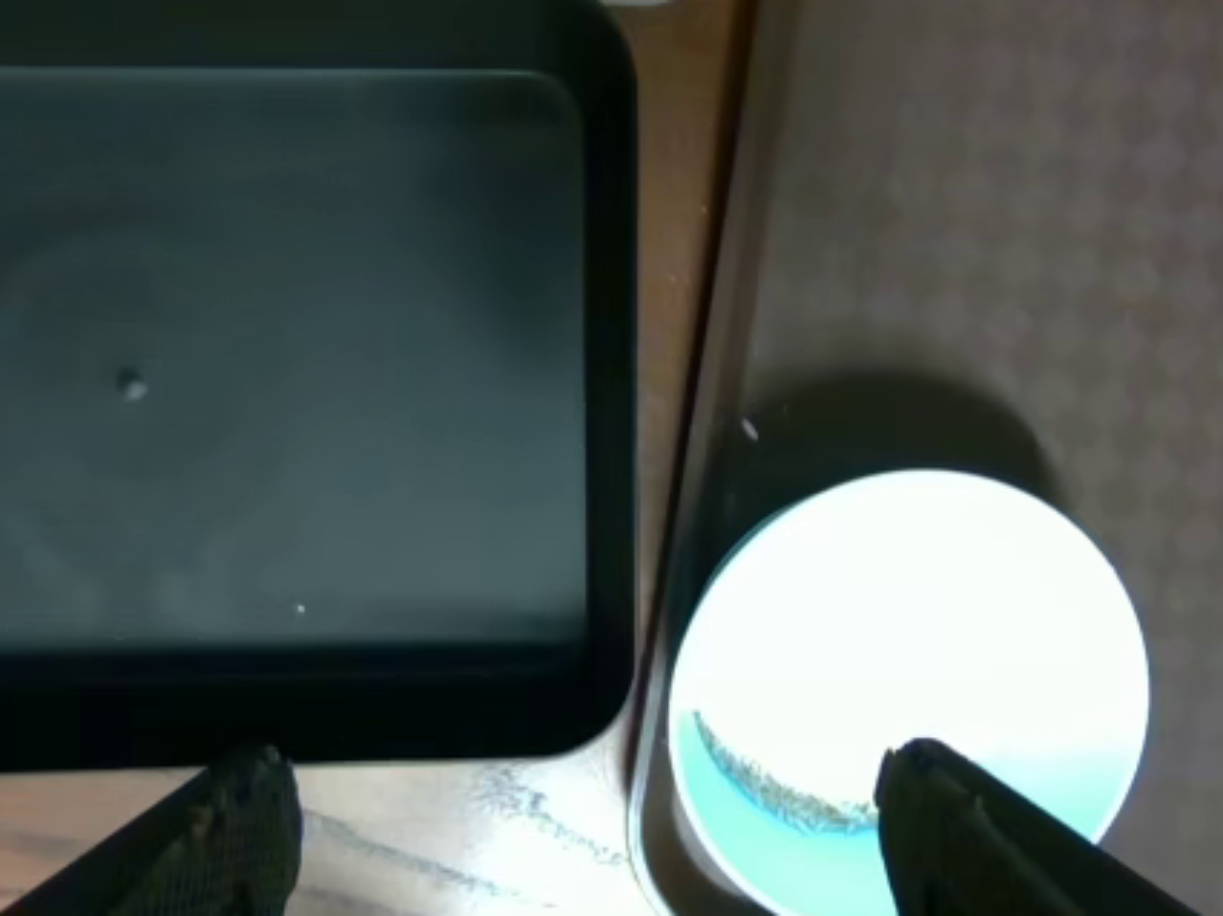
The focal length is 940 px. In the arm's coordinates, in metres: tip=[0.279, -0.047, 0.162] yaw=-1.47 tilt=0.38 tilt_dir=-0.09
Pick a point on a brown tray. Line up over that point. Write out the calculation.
Brown tray: at (1106, 274)
Going straight down, the gripper lands at: (531, 531)
Offset right in the picture ≈ 0.164 m
Offset up in the picture ≈ 0.075 m
Picture right, in the arm's axes = (cos(yaw), sin(yaw)) = (cos(-1.47), sin(-1.47)) = (0.101, -0.995)
Picture up, in the arm's axes = (-sin(yaw), cos(yaw)) = (0.995, 0.101)
Move = offset right · picture right + offset up · picture up = 0.164 · (0.101, -0.995) + 0.075 · (0.995, 0.101) = (0.091, -0.156) m
New position = tip + move = (0.279, -0.047) + (0.091, -0.156) = (0.370, -0.203) m
Distance to move = √(0.091² + (-0.156)²) = 0.181 m
Already lined up (within 0.02 m)? 0.181 ≥ 0.02, so no
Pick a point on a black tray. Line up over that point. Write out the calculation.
Black tray: at (150, 300)
Going straight down, the gripper lands at: (531, 531)
Offset right in the picture ≈ -0.104 m
Offset up in the picture ≈ 0.063 m
Picture right, in the arm's axes = (cos(yaw), sin(yaw)) = (cos(-1.47), sin(-1.47)) = (0.101, -0.995)
Picture up, in the arm's axes = (-sin(yaw), cos(yaw)) = (0.995, 0.101)
Move = offset right · picture right + offset up · picture up = -0.104 · (0.101, -0.995) + 0.063 · (0.995, 0.101) = (0.052, 0.110) m
New position = tip + move = (0.279, -0.047) + (0.052, 0.110) = (0.331, 0.063) m
Distance to move = √(0.052² + 0.110²) = 0.122 m
Already lined up (within 0.02 m)? 0.122 ≥ 0.02, so no
